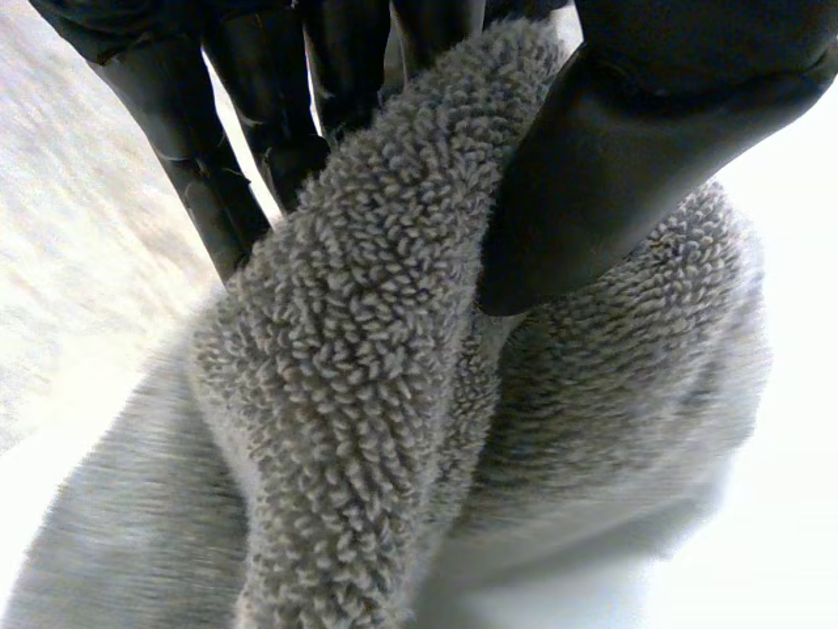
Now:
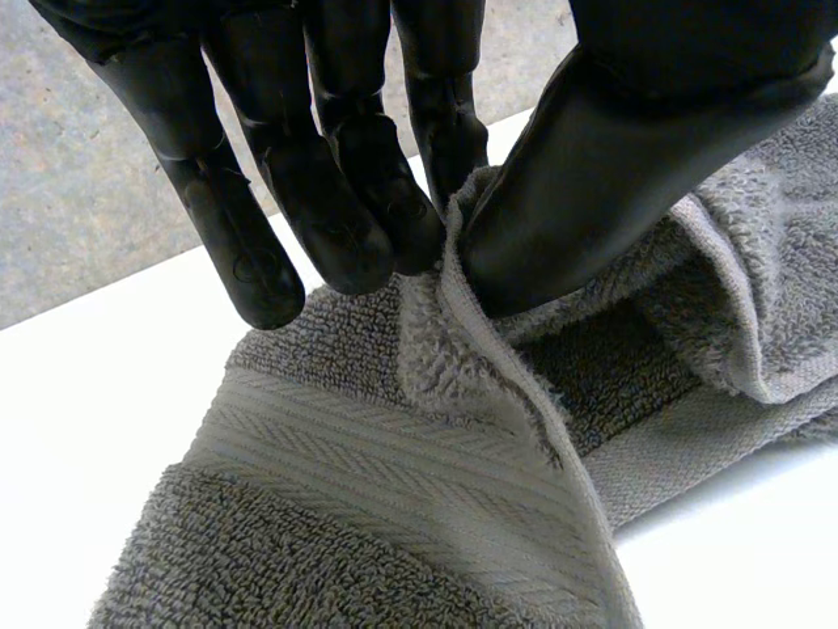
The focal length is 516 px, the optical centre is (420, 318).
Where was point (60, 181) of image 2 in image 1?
out of view
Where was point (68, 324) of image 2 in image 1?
out of view
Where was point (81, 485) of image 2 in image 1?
out of view
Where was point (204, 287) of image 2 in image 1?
[19, 509]
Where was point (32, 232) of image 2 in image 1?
out of view
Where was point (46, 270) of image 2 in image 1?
out of view
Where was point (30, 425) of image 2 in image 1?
out of view
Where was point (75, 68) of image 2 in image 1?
out of view
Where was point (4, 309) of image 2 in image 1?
out of view
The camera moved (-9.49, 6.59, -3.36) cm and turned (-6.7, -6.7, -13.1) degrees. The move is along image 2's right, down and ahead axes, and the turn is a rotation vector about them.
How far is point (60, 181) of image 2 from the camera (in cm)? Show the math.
Same point in image 1: out of view, so can't triangulate
Depth ≈ 54.3 cm
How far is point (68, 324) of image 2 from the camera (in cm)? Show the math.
Same point in image 1: out of view, so can't triangulate
Depth ≈ 53.0 cm
